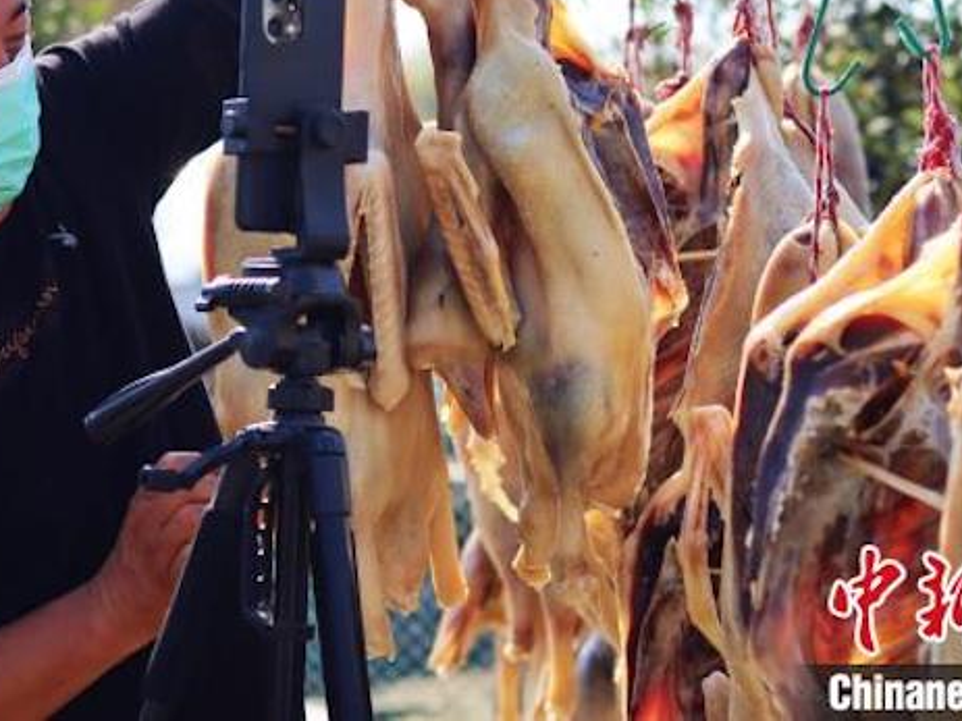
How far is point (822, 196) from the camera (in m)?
2.70
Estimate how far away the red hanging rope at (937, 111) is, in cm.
240.4
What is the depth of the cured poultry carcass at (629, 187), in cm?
274.4
